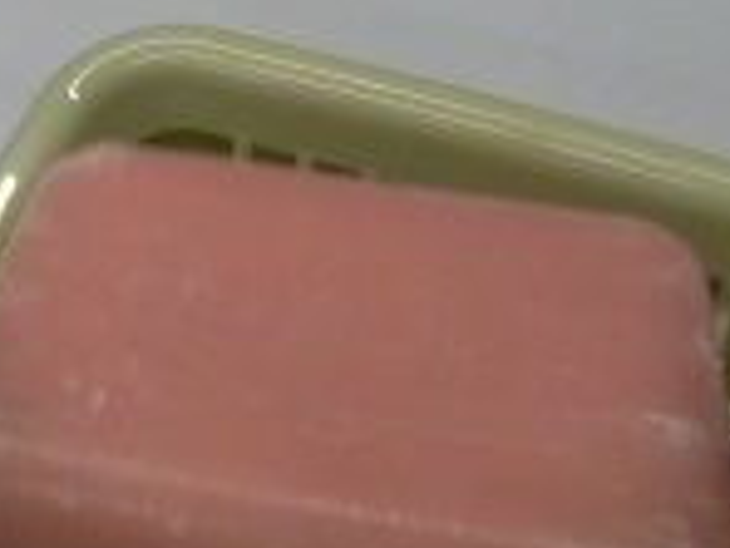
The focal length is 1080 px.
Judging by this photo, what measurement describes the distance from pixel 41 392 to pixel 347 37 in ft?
0.394

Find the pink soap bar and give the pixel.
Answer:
(337,427)

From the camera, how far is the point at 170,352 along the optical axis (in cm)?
9.2

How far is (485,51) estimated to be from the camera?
0.191 meters

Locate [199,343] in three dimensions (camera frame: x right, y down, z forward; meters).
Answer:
(-0.015, 0.006, 0.093)

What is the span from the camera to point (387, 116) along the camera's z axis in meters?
0.146

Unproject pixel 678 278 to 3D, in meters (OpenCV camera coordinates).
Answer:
(0.028, 0.001, 0.102)

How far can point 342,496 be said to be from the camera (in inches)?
3.24

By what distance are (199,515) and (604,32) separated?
132mm

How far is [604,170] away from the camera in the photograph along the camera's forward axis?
0.140 meters

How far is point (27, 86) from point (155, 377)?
118 mm

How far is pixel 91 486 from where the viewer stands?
0.311 ft

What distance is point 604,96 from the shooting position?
185 mm

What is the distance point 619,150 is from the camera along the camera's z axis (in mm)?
140
